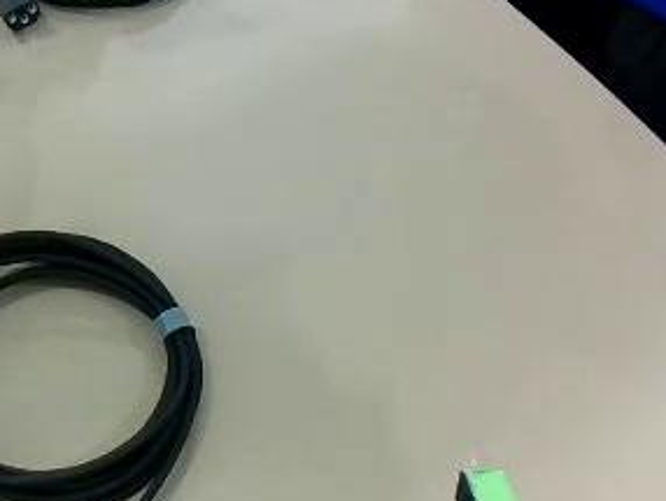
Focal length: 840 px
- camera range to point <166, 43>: 0.511 meters
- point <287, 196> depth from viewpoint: 0.449 meters
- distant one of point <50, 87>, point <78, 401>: point <50, 87>
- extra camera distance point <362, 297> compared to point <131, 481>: 0.092 meters
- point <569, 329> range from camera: 0.429 meters
